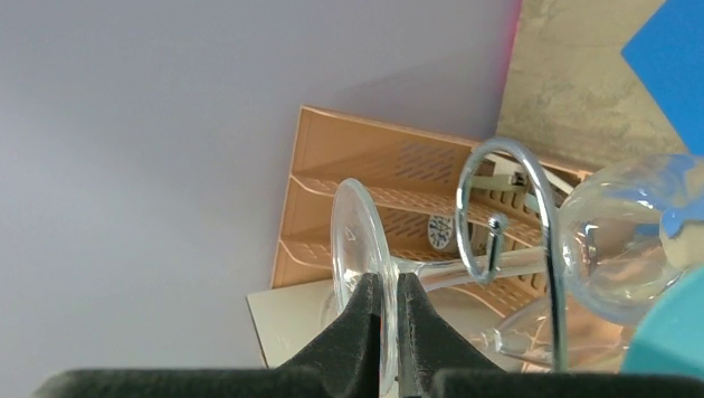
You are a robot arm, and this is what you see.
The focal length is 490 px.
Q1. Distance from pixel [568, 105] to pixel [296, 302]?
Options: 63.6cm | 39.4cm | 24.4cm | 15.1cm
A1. 39.4cm

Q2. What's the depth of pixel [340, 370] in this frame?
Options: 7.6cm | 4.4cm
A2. 7.6cm

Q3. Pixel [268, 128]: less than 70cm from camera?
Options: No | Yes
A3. Yes

